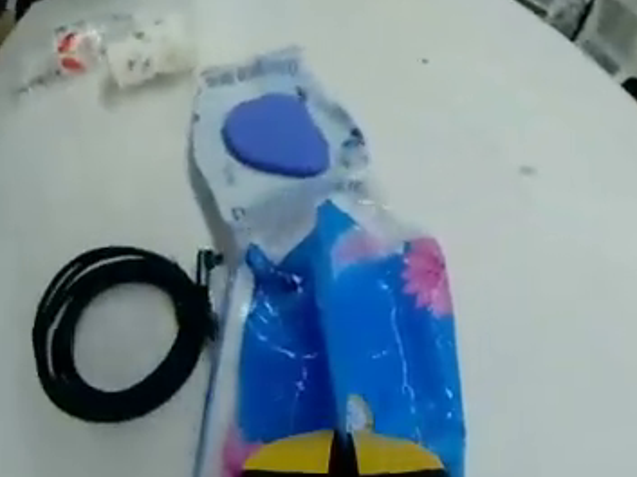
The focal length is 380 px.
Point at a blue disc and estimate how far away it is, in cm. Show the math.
Position in the image: (271, 141)
Edges: (222, 136), (322, 136)
Size in the image = 322 - 222 = 100 px
True size ≈ 7.6 cm
Distance = focal length × true size / size in the image = 380 × 7.6 / 100 = 28.9 cm
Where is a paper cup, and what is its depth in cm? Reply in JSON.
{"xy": [154, 49], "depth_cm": 27.7}
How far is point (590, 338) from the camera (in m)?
0.247
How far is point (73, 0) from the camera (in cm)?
44.4
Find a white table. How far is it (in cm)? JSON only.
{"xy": [603, 289], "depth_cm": 27.6}
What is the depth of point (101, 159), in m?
0.258
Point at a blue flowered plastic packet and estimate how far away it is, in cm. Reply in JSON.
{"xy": [347, 340], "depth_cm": 13.2}
